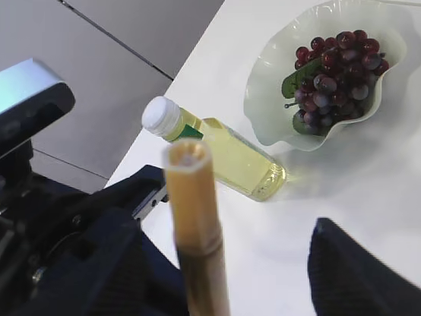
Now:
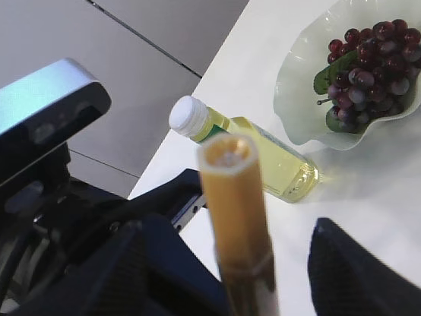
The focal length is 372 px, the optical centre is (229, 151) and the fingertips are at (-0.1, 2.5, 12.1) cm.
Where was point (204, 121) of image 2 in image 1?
[177, 121]
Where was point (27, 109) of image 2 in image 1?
out of view
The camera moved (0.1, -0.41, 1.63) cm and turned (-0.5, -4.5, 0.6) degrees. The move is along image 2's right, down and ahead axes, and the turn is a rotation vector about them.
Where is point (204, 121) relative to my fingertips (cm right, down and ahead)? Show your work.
In image 1: (177, 121)
Lens distortion: small
With the camera's turn undone = (177, 121) rotated by (0.5, 4.5, -0.6) degrees = (206, 118)
Shift in y = 118 - 121 = -3 px, too small to triangulate
Depth: about 37.9 cm
Right of the camera = (x - centre x) * depth / focal length = (204 - 229) * 37.9 / 372 = -2.5 cm
Down from the camera = (y - centre y) * depth / focal length = (121 - 151) * 37.9 / 372 = -3.1 cm
Offset = (right, down, depth) - fingertips = (-2.5, -3.1, 37.9) - (-0.1, 2.5, 12.1) = (-2.4, -5.6, 25.8) cm
Would the fingertips close on that exact spot? no
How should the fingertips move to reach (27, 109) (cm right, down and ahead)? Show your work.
In image 1: out of view, so can't triangulate
Depth: about 16.4 cm
Right of the camera = (x - centre x) * depth / focal length = (27 - 229) * 16.4 / 372 = -8.9 cm
Down from the camera = (y - centre y) * depth / focal length = (109 - 151) * 16.4 / 372 = -1.9 cm
Offset = (right, down, depth) - fingertips = (-8.9, -1.9, 16.4) - (-0.1, 2.5, 12.1) = (-8.8, -4.4, 4.3) cm
Would the fingertips close on that exact spot? no
